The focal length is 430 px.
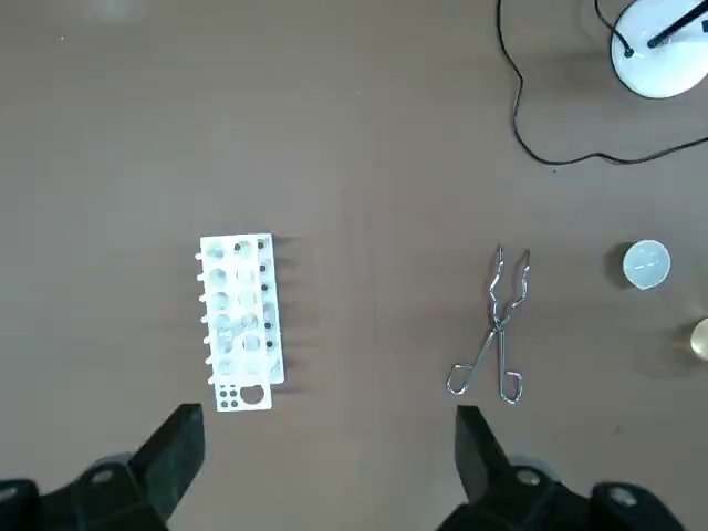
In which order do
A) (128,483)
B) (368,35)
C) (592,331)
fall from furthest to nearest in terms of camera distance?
(592,331) → (368,35) → (128,483)

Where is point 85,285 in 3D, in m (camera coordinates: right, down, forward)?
(-0.395, 0.021, 0.623)

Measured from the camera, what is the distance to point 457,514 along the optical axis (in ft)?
0.25

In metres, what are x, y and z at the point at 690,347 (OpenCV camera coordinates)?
(0.493, 0.113, 0.627)

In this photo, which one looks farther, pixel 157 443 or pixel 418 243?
pixel 418 243

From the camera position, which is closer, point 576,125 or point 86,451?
point 576,125

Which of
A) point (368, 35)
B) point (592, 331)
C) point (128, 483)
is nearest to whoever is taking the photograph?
point (128, 483)

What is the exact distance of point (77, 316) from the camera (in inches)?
24.70

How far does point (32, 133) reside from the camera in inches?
23.61

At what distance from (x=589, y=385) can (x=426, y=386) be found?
242 mm

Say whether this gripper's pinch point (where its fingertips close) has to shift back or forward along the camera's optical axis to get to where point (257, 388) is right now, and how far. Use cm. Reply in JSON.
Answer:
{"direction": "forward", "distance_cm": 39.6}

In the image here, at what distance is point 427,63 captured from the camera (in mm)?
586

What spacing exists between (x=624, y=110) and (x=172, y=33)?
634 mm

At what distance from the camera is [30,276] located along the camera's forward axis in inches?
24.47

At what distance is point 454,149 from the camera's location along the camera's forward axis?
598 mm

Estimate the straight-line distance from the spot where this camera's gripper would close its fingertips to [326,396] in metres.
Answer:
0.50

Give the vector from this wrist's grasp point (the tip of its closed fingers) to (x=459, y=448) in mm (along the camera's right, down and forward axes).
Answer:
(41, 5, -21)

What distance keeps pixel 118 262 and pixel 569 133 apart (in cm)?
66.6

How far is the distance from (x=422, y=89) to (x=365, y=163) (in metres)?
0.13

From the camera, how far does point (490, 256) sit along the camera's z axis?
0.61 metres

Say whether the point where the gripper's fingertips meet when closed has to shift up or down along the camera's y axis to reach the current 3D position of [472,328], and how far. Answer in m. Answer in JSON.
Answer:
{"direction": "down", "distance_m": 0.032}

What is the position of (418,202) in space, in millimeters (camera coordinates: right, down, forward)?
(89, -97, 606)

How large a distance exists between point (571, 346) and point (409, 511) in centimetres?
35.1

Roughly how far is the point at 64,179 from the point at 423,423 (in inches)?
24.75

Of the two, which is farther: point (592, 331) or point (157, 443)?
point (592, 331)

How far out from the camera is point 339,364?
0.63m

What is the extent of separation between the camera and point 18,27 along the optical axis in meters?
0.58
